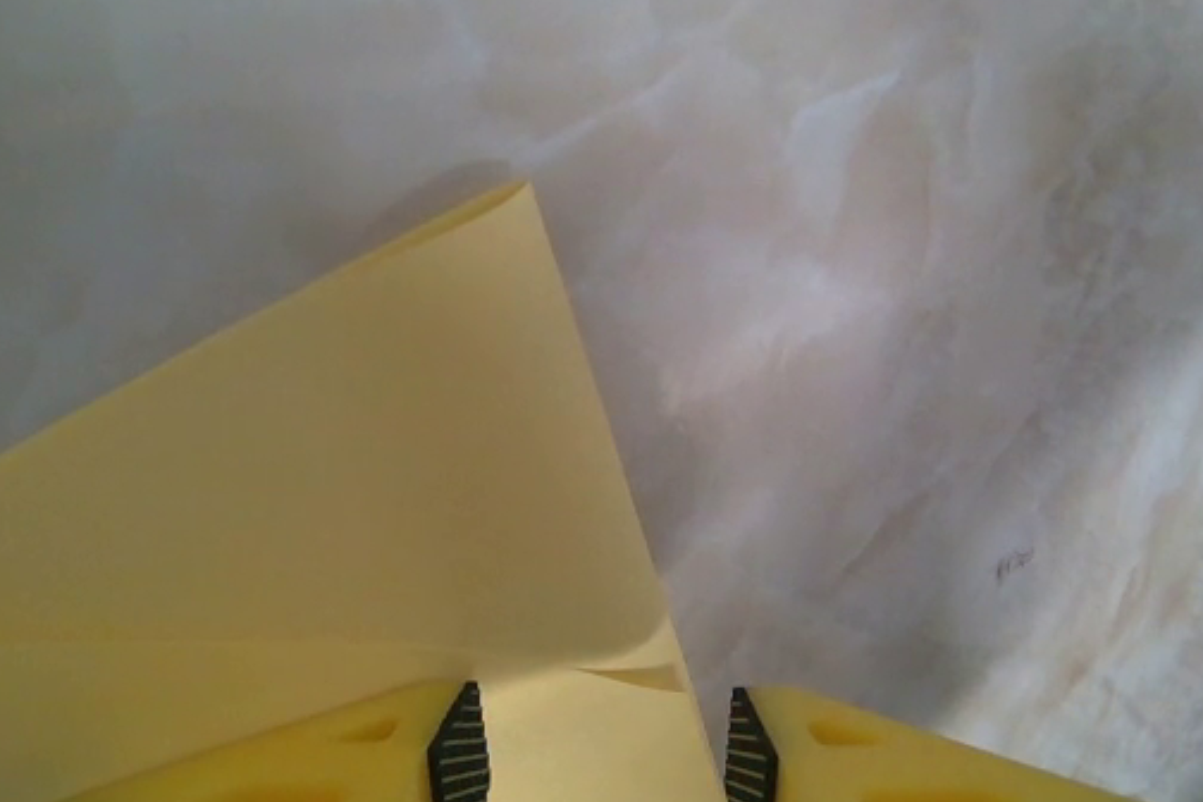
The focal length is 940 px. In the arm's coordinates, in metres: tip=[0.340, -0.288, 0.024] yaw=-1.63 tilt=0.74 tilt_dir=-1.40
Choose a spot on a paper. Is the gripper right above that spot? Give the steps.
Paper: at (359, 497)
Spot straight below the gripper: (553, 692)
Error right in the picture ≈ -0.020 m
Error up in the picture ≈ 0.028 m
Picture right, in the arm's axes = (cos(yaw), sin(yaw)) = (cos(-1.63), sin(-1.63)) = (-0.059, -0.998)
Picture up, in the arm's axes = (-sin(yaw), cos(yaw)) = (0.998, -0.059)
Move = error right × picture right + error up × picture up = -0.020 × (-0.059, -0.998) + 0.028 × (0.998, -0.059) = (0.029, 0.018) m
Goal = tip + move = (0.340, -0.288) + (0.029, 0.018) = (0.369, -0.270) m
Length of the move = √(0.029² + 0.018²) = 0.034 m
Lined up (within 0.02 m)? 0.034 ≥ 0.02, so no
